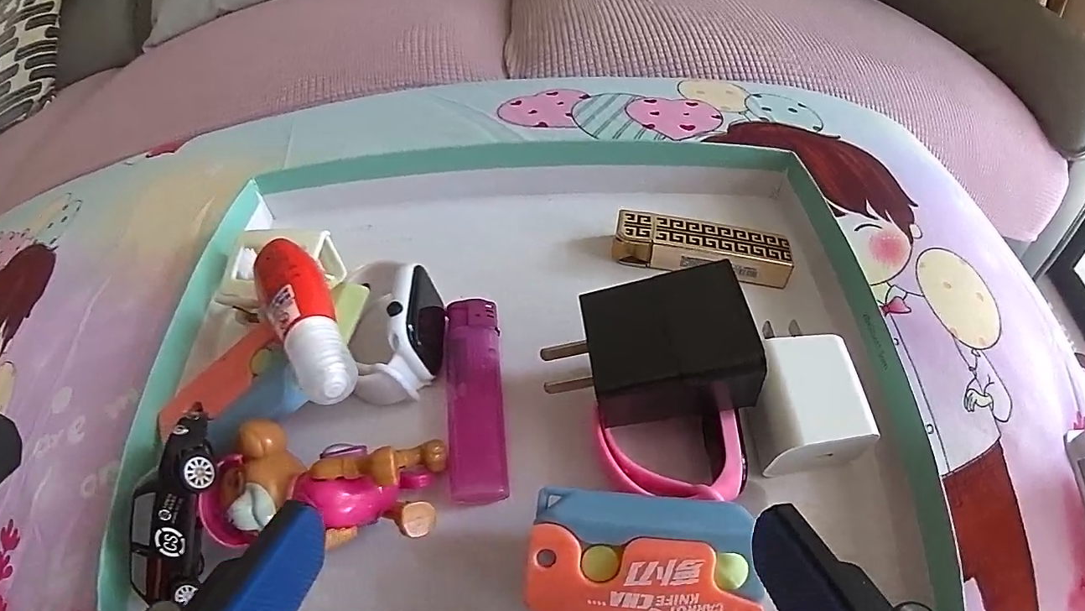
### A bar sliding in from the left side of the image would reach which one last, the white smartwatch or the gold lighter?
The gold lighter.

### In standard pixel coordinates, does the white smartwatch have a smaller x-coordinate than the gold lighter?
Yes.

